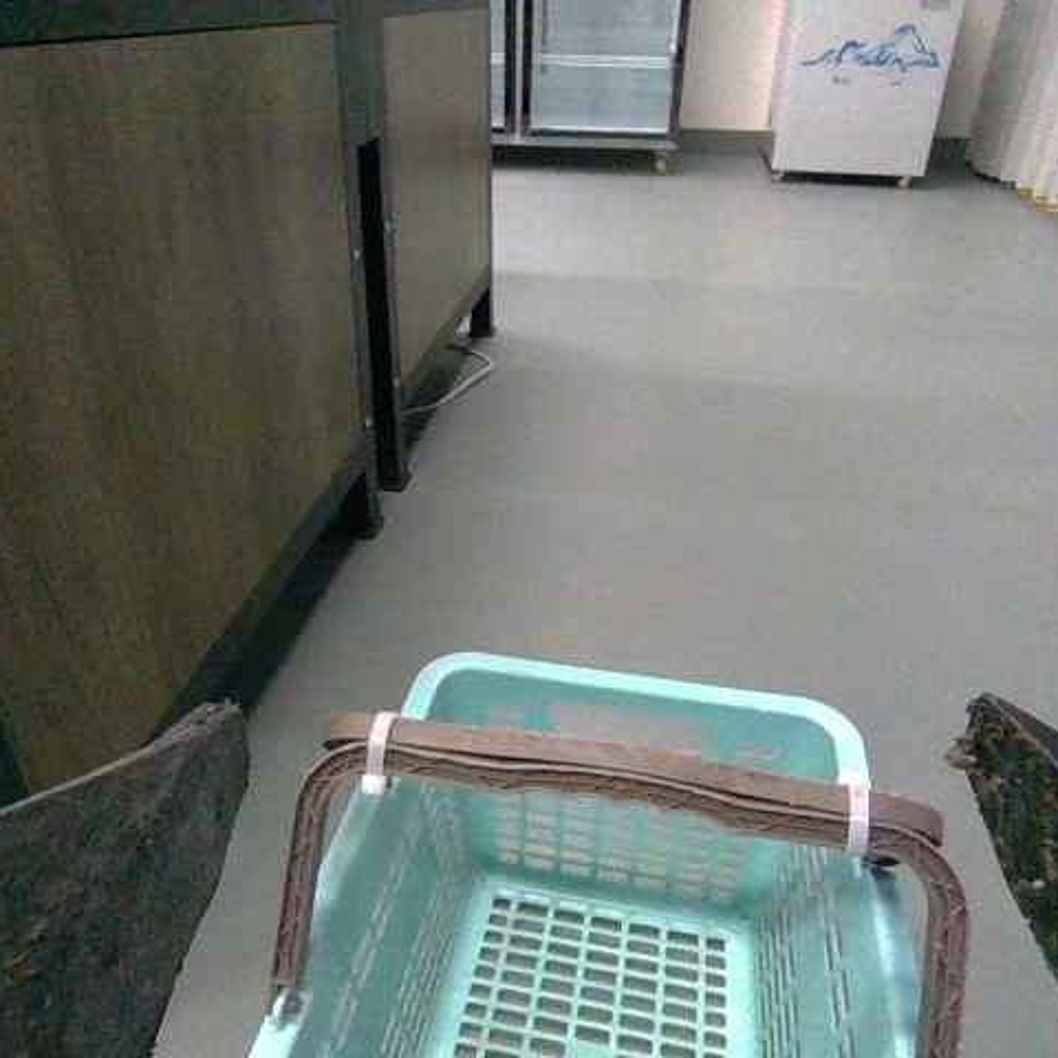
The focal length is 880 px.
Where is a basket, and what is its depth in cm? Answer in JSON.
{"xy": [598, 869], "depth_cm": 65.1}
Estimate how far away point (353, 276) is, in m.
0.987
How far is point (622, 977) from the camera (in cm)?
60.6
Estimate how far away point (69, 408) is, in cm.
52.0
